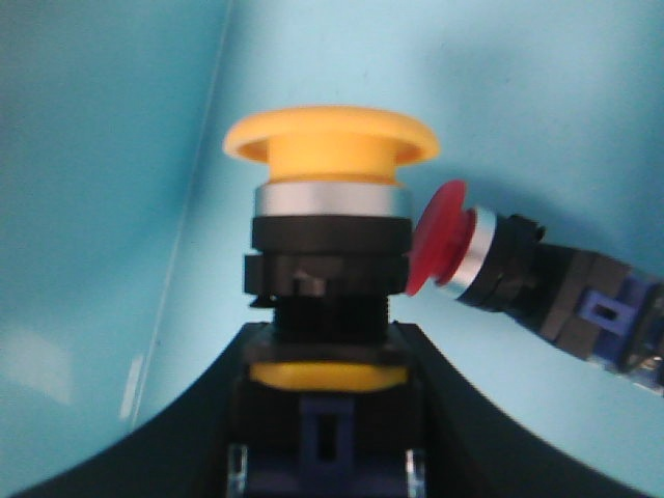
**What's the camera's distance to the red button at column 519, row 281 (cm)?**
15 cm

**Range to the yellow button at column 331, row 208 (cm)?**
9 cm

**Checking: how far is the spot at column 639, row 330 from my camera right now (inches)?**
6 in

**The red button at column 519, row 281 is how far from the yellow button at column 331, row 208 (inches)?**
3 in

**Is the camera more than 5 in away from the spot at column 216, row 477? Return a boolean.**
false

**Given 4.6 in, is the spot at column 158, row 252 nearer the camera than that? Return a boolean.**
false

